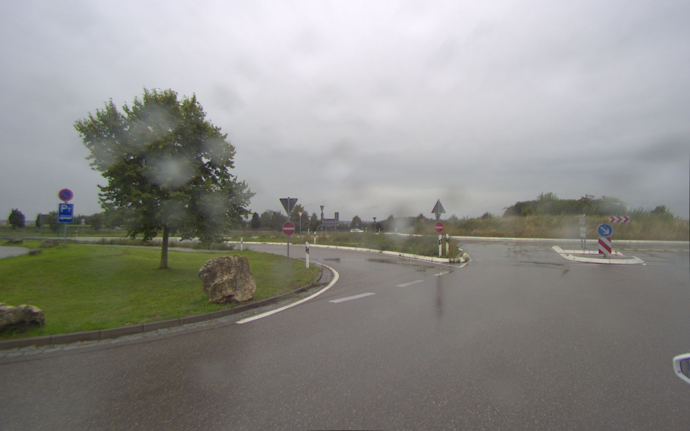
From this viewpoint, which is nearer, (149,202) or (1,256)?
(149,202)

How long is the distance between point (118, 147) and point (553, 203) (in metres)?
49.4

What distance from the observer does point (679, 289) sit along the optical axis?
8.64 meters

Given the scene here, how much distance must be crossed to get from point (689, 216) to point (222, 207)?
144 ft

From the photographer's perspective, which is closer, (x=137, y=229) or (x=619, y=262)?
(x=137, y=229)

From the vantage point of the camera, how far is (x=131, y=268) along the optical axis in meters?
11.4

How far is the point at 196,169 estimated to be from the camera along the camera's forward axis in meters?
11.4

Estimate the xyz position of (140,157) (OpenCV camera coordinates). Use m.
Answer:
(-6.65, -1.88, 11.35)

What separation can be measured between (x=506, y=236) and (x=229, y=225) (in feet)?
93.7

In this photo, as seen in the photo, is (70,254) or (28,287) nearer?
(28,287)

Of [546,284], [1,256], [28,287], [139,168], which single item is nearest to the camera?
[28,287]

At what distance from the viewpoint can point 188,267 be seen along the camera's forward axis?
1214 centimetres

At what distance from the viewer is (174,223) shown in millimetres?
10288

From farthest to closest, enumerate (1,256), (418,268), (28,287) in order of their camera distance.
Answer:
(418,268) → (1,256) → (28,287)

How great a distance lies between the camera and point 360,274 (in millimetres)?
11588

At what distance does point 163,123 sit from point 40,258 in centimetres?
561

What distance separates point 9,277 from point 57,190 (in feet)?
36.7

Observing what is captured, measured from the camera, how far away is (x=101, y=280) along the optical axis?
921cm

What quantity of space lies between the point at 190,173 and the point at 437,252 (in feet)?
41.0

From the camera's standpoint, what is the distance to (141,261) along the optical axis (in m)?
13.4

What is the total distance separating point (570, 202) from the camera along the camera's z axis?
155 feet

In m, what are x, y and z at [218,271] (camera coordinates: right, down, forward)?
(-2.51, 1.00, 6.88)

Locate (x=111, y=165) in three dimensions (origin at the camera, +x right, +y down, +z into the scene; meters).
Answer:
(-6.57, -1.40, 9.85)
